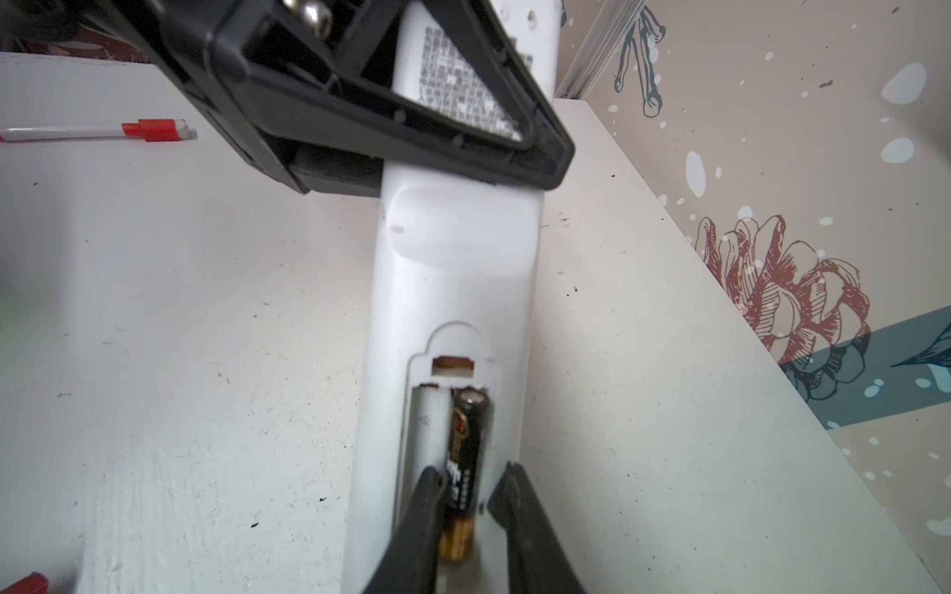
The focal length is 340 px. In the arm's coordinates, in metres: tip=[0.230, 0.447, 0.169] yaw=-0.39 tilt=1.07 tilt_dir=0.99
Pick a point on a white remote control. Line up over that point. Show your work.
White remote control: at (458, 268)
Spot straight below the gripper: (470, 482)
Offset right in the picture: about -0.012 m
Offset up in the picture: about 0.048 m
Picture right, in the arm's axes = (cos(yaw), sin(yaw)) = (cos(-0.39), sin(-0.39)) = (0.925, -0.380)
Picture up, in the arm's axes = (-sin(yaw), cos(yaw)) = (0.380, 0.925)
Move = offset right * picture right + offset up * picture up = -0.012 * (0.925, -0.380) + 0.048 * (0.380, 0.925) = (0.007, 0.049) m
New position = tip + move = (0.230, 0.447) + (0.007, 0.049) = (0.237, 0.496) m
Distance to move = sqrt(0.007^2 + 0.049^2) = 0.049 m
Lined up already (within 0.02 m)? 0.049 >= 0.02, so no
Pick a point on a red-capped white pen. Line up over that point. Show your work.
Red-capped white pen: at (103, 131)
Spot straight below the gripper: (470, 482)
Offset right in the picture: about -0.259 m
Offset up in the picture: about 0.238 m
Picture right, in the arm's axes = (cos(yaw), sin(yaw)) = (cos(-0.39), sin(-0.39)) = (0.925, -0.380)
Picture up, in the arm's axes = (-sin(yaw), cos(yaw)) = (0.380, 0.925)
Move = offset right * picture right + offset up * picture up = -0.259 * (0.925, -0.380) + 0.238 * (0.380, 0.925) = (-0.149, 0.319) m
New position = tip + move = (0.230, 0.447) + (-0.149, 0.319) = (0.081, 0.766) m
Distance to move = sqrt((-0.149)^2 + 0.319^2) = 0.352 m
Lined up already (within 0.02 m)? 0.352 >= 0.02, so no
